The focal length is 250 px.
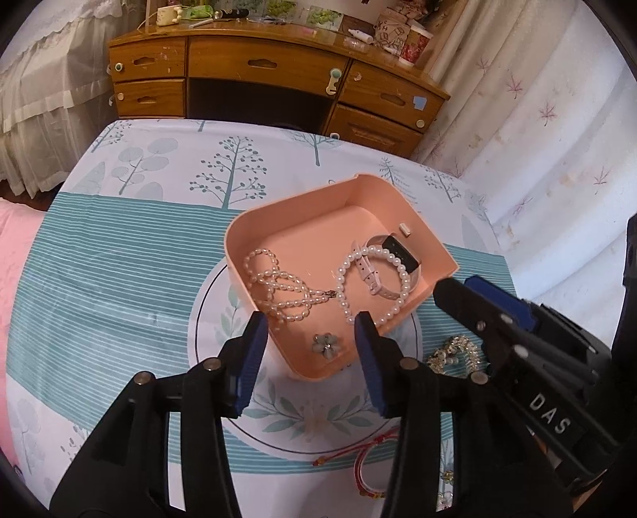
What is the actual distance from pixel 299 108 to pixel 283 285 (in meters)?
0.699

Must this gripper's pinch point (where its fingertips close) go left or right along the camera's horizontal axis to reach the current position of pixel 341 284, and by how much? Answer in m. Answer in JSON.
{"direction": "right", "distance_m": 0.025}

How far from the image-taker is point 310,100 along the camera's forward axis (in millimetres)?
670

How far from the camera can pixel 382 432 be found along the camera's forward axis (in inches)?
6.12

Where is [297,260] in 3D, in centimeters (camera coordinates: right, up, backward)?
(-1.3, -0.9, -21.7)

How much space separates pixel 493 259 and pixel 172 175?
458mm

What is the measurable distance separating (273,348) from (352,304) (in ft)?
0.295

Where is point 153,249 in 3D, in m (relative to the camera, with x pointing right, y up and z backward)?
(-0.142, 0.001, -0.186)

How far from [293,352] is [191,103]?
85.3 cm

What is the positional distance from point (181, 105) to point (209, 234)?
29.21 inches

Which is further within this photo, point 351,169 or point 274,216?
point 351,169

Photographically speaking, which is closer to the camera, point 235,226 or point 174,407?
point 174,407

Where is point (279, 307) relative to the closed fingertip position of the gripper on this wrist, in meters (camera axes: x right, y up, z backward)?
(-0.025, -0.009, -0.055)

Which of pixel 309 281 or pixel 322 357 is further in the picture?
pixel 309 281

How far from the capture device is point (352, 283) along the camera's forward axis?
0.220m

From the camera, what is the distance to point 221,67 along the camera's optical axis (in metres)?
0.553

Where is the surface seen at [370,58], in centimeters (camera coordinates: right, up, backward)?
(16.9, 55.9, -53.9)

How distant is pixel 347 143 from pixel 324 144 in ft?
0.132

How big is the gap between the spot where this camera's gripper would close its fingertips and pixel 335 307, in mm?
76

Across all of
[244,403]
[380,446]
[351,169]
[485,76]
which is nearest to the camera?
[244,403]

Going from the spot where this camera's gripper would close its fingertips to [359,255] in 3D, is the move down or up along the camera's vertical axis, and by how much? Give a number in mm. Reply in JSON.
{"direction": "up", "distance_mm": 30}

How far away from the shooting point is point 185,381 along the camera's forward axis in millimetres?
65

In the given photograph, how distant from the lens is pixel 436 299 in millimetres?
125

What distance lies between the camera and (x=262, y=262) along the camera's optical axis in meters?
0.207

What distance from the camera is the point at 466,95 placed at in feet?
1.750

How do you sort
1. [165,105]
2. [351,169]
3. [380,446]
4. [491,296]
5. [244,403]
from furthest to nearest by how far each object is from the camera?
[165,105], [351,169], [380,446], [491,296], [244,403]

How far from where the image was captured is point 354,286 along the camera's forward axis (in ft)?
0.716
